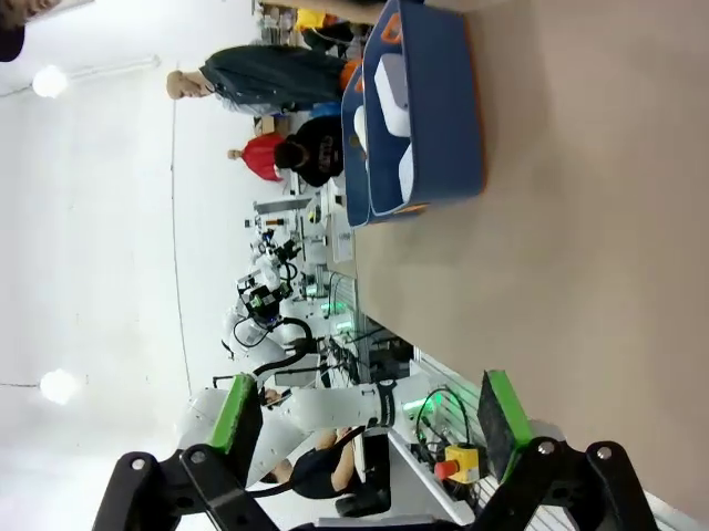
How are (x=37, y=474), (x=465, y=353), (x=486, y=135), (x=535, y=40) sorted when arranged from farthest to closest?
(x=37, y=474) > (x=465, y=353) > (x=486, y=135) > (x=535, y=40)

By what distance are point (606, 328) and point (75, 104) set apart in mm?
5626

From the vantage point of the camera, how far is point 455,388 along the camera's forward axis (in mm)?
921

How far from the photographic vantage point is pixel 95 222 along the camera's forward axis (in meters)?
4.055

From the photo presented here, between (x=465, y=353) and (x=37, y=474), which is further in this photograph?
(x=37, y=474)

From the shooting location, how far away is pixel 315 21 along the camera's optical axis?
3086mm

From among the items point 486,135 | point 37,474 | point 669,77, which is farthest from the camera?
point 37,474

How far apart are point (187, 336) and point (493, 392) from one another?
15.971 feet

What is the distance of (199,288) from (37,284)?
2.135m

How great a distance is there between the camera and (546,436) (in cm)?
9.8

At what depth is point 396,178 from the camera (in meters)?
0.619

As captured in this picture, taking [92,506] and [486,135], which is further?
[92,506]

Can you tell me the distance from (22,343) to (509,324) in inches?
211.44

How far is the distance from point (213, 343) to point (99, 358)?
1.469m

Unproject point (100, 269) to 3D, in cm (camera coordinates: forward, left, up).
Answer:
(408.2, 302.3, 4.5)

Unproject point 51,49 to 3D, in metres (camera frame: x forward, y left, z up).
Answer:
(3.293, 3.717, 2.740)

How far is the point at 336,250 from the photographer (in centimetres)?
228.5

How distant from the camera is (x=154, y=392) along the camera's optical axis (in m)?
4.272

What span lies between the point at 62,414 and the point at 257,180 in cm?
395.3

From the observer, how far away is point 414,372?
1182 mm

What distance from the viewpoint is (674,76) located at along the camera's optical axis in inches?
6.98

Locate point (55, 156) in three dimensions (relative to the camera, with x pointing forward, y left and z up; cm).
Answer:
(382.7, 371.2, 144.6)
